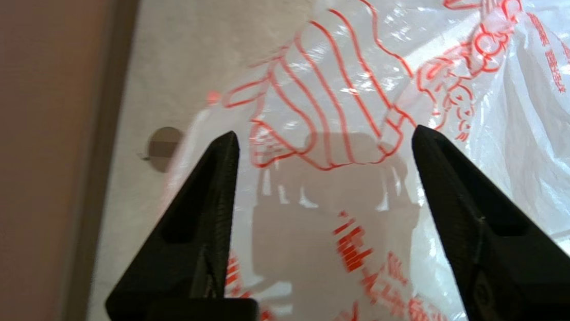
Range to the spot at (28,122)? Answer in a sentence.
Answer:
That's 0.367 m.
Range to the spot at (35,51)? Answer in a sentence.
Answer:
That's 0.367 m.
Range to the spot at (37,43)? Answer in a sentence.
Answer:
That's 0.369 m.
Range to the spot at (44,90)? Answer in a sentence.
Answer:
That's 0.378 m.
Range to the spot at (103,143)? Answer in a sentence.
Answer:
That's 0.433 m.
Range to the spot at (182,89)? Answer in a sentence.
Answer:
That's 0.409 m.
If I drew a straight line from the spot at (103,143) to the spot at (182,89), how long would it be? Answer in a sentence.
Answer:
The distance is about 0.127 m.
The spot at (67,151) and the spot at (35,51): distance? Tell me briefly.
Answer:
Around 0.116 m, point to point.
